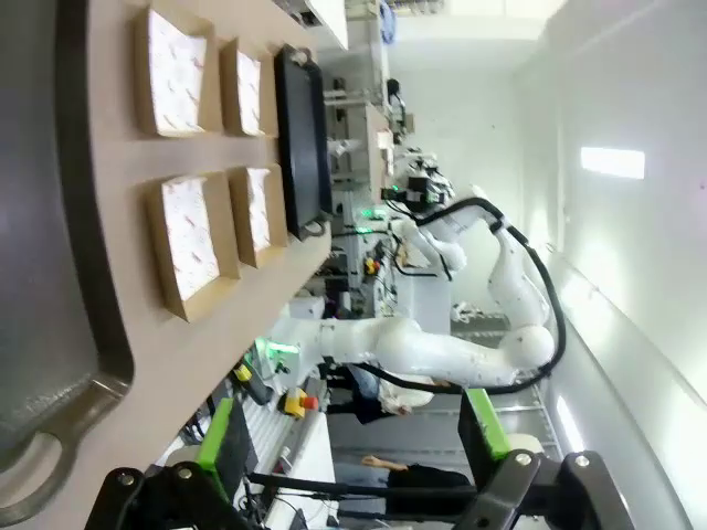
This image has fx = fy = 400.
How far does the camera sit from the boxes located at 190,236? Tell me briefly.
Seen from the camera, the boxes located at 190,236 lies at a depth of 0.44 m.
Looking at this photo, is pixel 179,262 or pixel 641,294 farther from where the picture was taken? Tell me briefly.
Of the pair pixel 179,262 and pixel 641,294, the one farther out is pixel 641,294.
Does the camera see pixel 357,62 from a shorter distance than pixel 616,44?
No.
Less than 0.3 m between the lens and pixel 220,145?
No.
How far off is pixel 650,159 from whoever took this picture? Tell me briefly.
Pixel 650,159 is at a depth of 2.13 m.
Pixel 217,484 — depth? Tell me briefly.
Looking through the camera, pixel 217,484 is about 0.09 m away.
